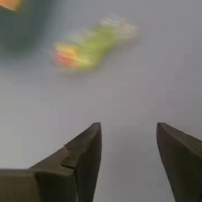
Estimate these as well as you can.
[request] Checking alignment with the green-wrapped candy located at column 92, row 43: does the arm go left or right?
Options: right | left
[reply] left
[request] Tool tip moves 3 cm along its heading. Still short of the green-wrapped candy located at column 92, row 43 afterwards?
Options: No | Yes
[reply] Yes
